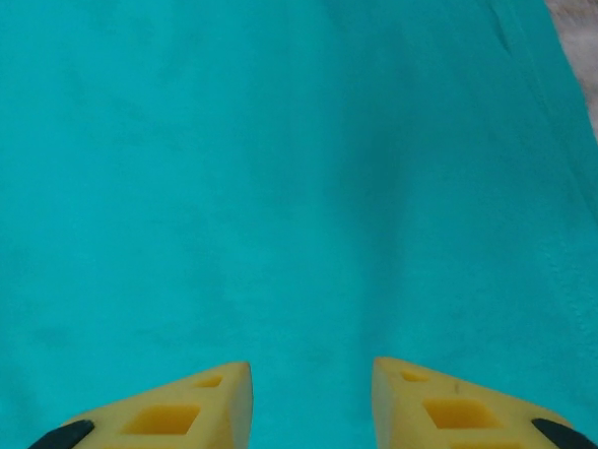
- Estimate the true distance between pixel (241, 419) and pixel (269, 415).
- Somewhere around 107 millimetres.
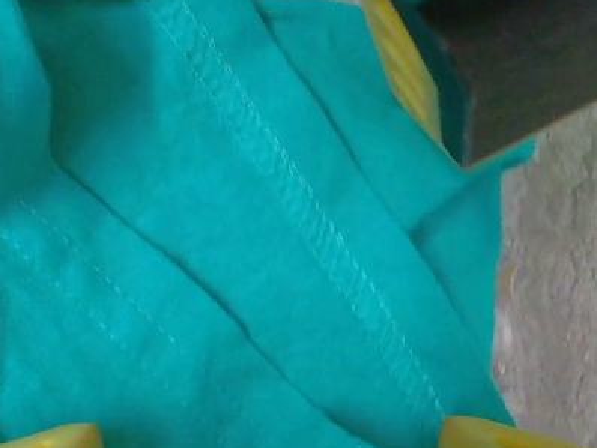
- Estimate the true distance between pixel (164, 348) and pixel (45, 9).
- Somewhere around 62 millimetres.
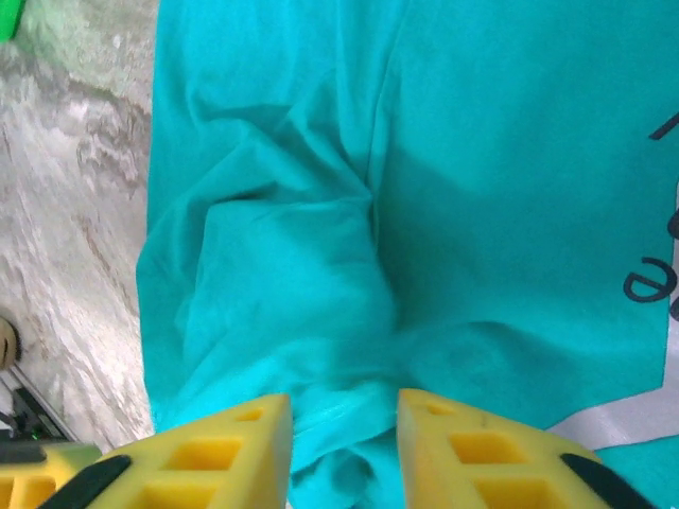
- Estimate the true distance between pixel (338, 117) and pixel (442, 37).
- Somewhere around 54 millimetres.
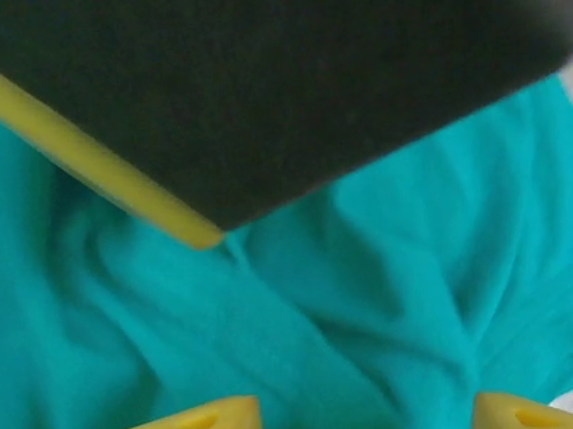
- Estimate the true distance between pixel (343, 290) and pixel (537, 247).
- Somewhere around 67 millimetres.
